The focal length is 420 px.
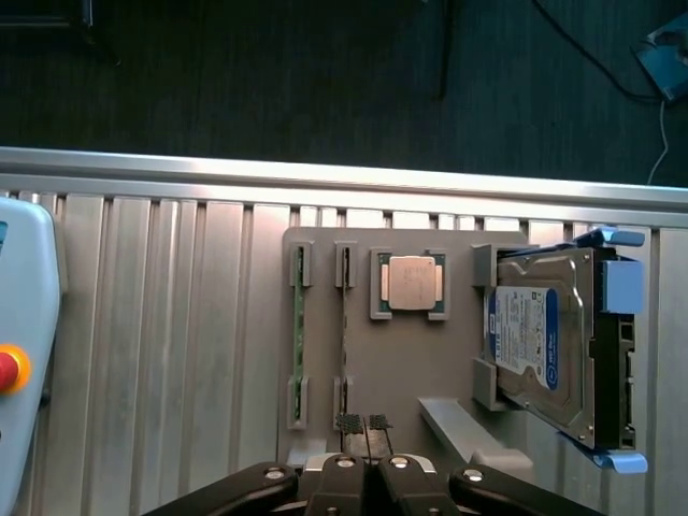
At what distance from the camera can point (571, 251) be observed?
229 millimetres

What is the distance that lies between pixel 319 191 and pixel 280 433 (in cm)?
20.6

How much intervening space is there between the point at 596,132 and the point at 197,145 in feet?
3.87

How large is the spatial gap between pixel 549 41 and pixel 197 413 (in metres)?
1.44

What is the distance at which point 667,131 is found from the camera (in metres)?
1.28

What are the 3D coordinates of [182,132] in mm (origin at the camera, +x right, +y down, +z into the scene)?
(-456, -370, 1195)

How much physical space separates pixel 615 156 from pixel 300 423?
1.34m

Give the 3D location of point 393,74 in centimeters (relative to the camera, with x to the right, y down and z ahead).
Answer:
(15.0, -55.3, 123.8)

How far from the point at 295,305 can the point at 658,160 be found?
1411 millimetres

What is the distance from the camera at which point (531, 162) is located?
124.3cm

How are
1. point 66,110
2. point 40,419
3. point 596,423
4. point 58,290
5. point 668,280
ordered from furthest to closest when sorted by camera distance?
point 66,110, point 668,280, point 40,419, point 58,290, point 596,423

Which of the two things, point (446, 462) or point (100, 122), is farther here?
point (100, 122)

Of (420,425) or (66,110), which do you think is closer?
(420,425)

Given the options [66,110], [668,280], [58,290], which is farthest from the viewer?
[66,110]

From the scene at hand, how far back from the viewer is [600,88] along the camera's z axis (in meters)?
1.28

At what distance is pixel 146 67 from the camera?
1.21 metres

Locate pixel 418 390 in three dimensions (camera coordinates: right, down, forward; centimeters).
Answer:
(6.3, 10.6, 35.1)

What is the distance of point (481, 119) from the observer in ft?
4.08

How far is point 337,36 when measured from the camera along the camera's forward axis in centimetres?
123.8

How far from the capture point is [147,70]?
120.5 cm

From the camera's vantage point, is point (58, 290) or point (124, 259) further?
point (124, 259)

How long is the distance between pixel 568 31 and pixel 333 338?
1398mm

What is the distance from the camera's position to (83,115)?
118.7cm
